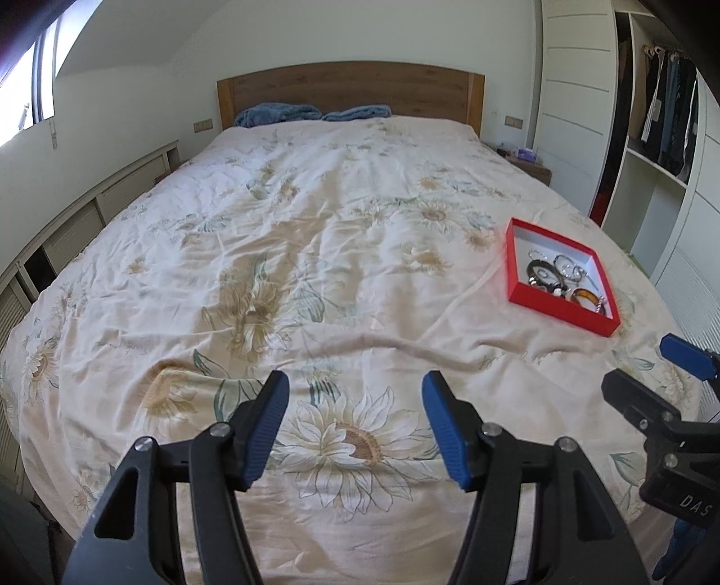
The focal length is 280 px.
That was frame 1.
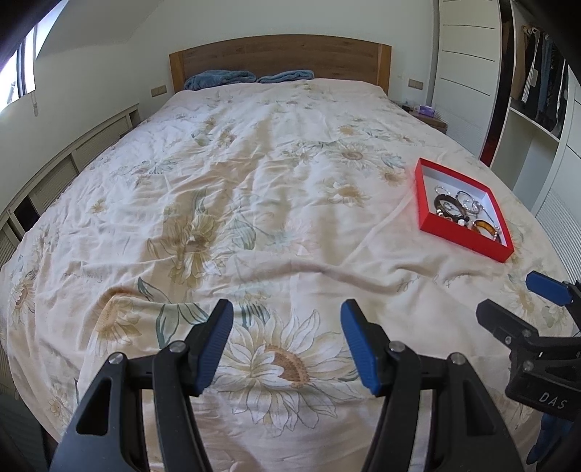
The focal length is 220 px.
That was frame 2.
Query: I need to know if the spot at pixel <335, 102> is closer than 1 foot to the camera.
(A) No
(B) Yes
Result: (A)
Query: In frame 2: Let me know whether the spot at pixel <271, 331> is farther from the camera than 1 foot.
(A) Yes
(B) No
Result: (B)
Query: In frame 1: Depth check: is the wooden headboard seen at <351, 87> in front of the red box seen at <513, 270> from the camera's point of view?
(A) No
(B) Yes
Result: (A)
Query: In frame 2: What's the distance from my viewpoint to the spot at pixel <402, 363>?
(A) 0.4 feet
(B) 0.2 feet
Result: (B)
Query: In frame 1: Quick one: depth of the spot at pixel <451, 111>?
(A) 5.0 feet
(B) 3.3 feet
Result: (A)
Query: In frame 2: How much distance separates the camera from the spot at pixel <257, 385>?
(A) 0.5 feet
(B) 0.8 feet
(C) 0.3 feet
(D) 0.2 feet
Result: (A)
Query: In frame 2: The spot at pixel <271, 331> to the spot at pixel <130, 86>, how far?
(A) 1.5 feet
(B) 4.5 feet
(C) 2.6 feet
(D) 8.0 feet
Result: (D)
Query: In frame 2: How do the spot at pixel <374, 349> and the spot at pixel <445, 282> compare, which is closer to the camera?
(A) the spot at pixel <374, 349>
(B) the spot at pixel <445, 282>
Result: (A)
